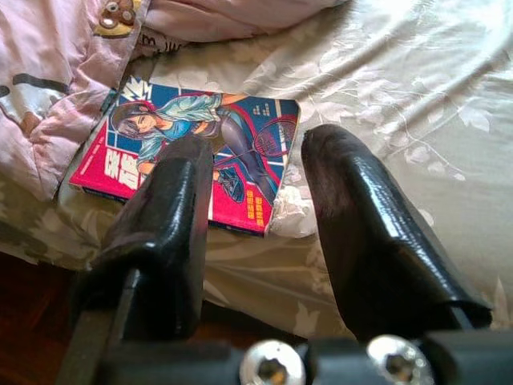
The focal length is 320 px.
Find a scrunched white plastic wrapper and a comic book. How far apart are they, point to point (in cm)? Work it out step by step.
Scrunched white plastic wrapper: pixel (294, 214), depth ≈ 29.1 cm
Comic book: pixel (250, 130), depth ≈ 32.5 cm
Offset across the image ≈ 9.2 cm
Depth offset = 32.5 - 29.1 = 3.4 cm
Straight-line distance = √(offset across the image² + depth offset²) = √(9.2² + 3.4²) = 9.8 cm
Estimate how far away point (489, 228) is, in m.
0.283
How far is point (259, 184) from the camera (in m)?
0.297
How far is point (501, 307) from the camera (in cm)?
26.1
